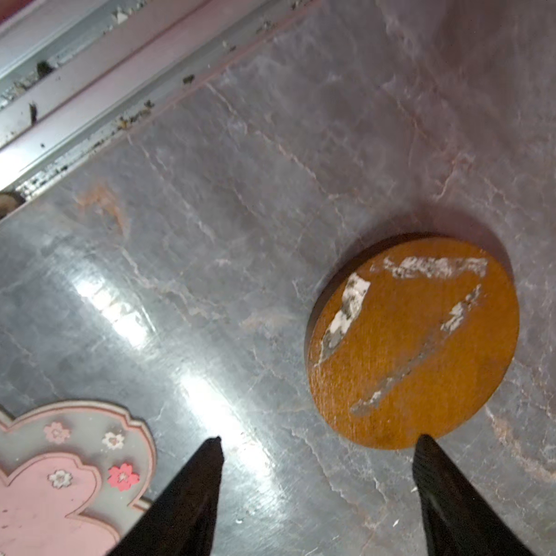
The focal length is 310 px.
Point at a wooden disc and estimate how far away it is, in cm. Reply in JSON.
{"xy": [415, 327], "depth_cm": 14.8}
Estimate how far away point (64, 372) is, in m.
0.135
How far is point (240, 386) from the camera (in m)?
0.153
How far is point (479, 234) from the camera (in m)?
0.152
